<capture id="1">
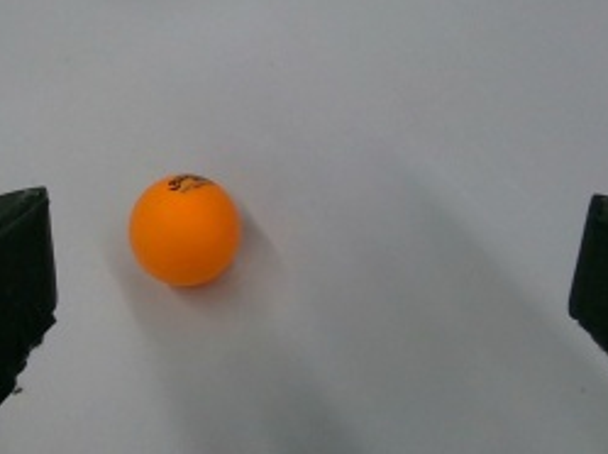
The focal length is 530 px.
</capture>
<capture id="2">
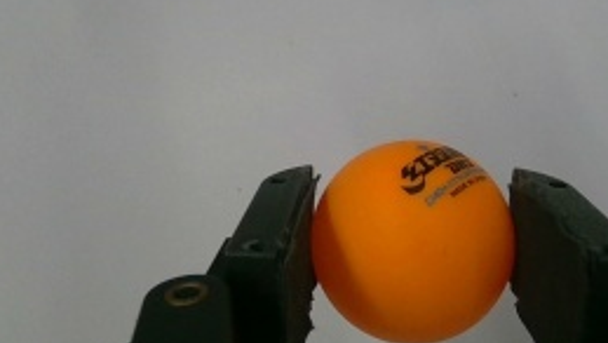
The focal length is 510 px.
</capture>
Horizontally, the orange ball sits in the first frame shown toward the left.
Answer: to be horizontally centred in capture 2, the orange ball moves left.
